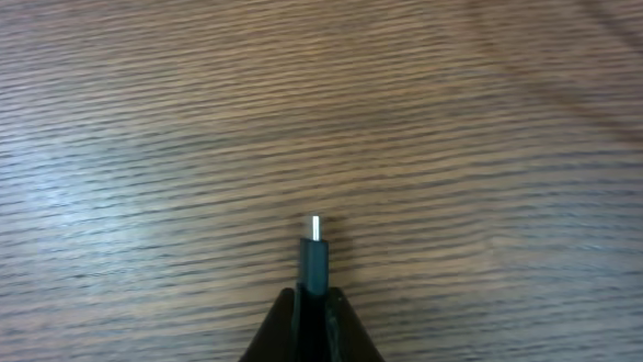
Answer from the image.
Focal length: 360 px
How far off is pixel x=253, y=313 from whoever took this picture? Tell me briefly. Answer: Somewhere near 0.099m.
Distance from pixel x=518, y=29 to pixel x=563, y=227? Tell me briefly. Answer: I get 0.060m.
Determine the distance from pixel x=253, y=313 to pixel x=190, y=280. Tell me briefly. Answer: approx 0.020m
